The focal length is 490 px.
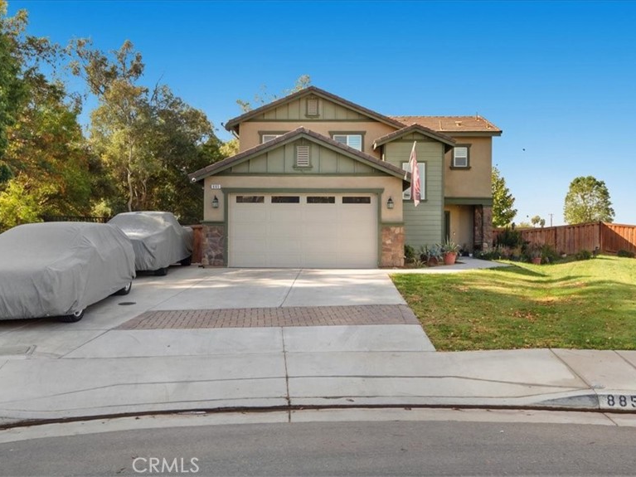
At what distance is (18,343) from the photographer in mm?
7236

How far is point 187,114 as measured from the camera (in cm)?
3264

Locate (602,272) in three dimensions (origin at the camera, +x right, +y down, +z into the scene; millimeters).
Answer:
(9093, 1083, 15497)

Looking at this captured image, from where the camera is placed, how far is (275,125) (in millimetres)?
21171

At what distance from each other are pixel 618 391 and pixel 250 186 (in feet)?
41.9

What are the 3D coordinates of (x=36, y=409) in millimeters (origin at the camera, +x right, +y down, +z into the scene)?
(-2929, 1775, 5179)

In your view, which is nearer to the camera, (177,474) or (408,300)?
(177,474)

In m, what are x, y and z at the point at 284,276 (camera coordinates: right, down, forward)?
(-0.95, 1.07, 13.90)

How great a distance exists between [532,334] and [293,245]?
31.8 ft

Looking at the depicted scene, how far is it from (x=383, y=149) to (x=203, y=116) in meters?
17.9

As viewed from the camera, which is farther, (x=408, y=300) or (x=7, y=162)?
(x=7, y=162)

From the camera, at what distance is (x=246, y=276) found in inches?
552

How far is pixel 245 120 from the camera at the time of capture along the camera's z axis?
21.0m

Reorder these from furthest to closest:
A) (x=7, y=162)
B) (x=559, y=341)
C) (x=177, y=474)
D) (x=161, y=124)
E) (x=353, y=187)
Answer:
(x=161, y=124) → (x=7, y=162) → (x=353, y=187) → (x=559, y=341) → (x=177, y=474)

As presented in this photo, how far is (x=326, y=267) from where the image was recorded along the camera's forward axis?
16.2 metres

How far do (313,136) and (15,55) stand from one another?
1546cm

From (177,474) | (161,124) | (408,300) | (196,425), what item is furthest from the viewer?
(161,124)

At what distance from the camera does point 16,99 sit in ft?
57.4

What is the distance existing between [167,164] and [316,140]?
19.5 meters

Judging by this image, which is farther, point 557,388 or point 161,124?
point 161,124

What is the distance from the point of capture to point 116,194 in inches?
1270

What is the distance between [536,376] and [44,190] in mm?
24987

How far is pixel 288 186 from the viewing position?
16.3 m
